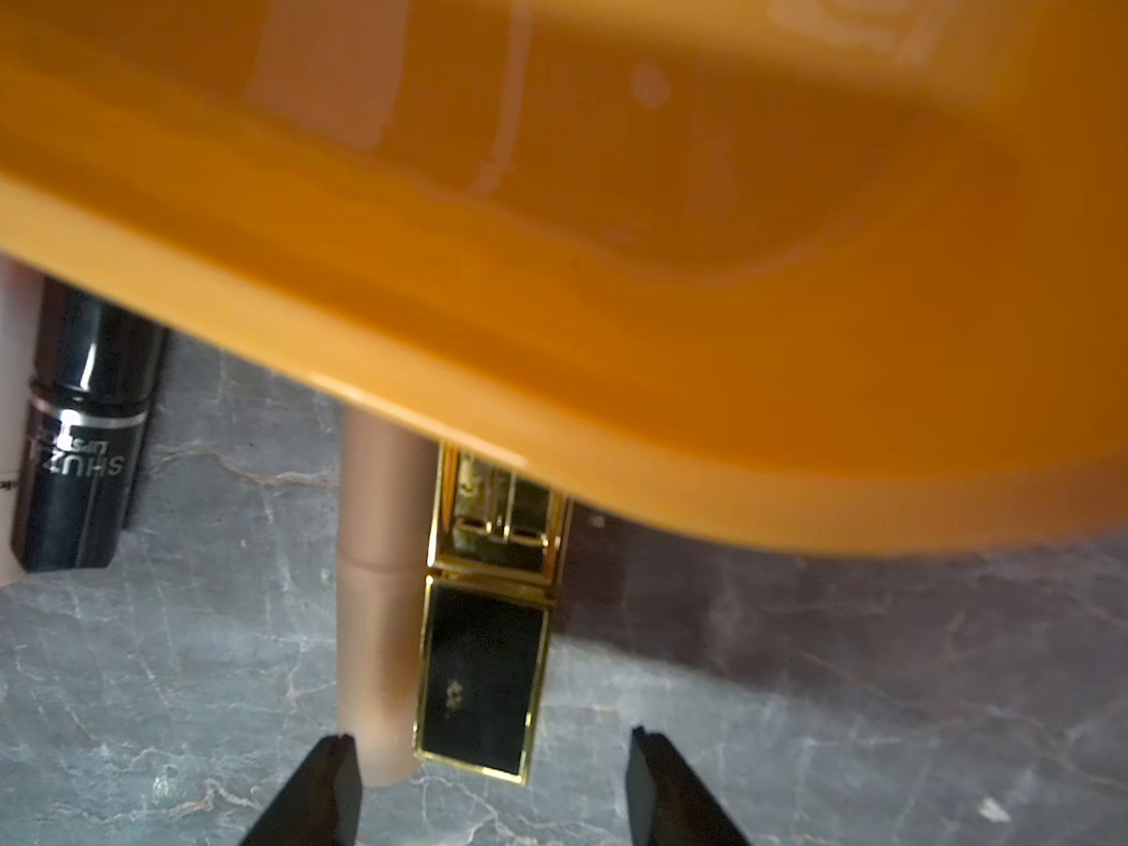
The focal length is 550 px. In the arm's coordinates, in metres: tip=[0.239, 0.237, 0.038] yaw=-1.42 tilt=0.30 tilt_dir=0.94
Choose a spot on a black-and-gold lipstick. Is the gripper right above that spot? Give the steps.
Black-and-gold lipstick: at (482, 673)
Spot straight below the gripper: (497, 741)
Gap right in the picture ≈ -0.003 m
Gap up in the picture ≈ 0.013 m
Picture right, in the arm's axes = (cos(yaw), sin(yaw)) = (cos(-1.42), sin(-1.42)) = (0.150, -0.989)
Picture up, in the arm's axes = (-sin(yaw), cos(yaw)) = (0.989, 0.150)
Move = gap right × picture right + gap up × picture up = -0.003 × (0.150, -0.989) + 0.013 × (0.989, 0.150) = (0.012, 0.005) m
Target = tip + move = (0.239, 0.237) + (0.012, 0.005) = (0.251, 0.242) m
Length of the move = √(0.012² + 0.005²) = 0.013 m
Lined up (within 0.02 m)? 0.013 < 0.02, so yes
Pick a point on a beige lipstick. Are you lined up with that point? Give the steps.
Beige lipstick: at (381, 590)
Spot straight below the gripper: (497, 741)
Gap right in the picture ≈ -0.023 m
Gap up in the picture ≈ 0.025 m
Picture right, in the arm's axes = (cos(yaw), sin(yaw)) = (cos(-1.42), sin(-1.42)) = (0.150, -0.989)
Picture up, in the arm's axes = (-sin(yaw), cos(yaw)) = (0.989, 0.150)
Move = gap right × picture right + gap up × picture up = -0.023 × (0.150, -0.989) + 0.025 × (0.989, 0.150) = (0.021, 0.026) m
Target = tip + move = (0.239, 0.237) + (0.021, 0.026) = (0.260, 0.263) m
Length of the move = √(0.021² + 0.026²) = 0.033 m
Lined up (within 0.02 m)? 0.033 ≥ 0.02, so no
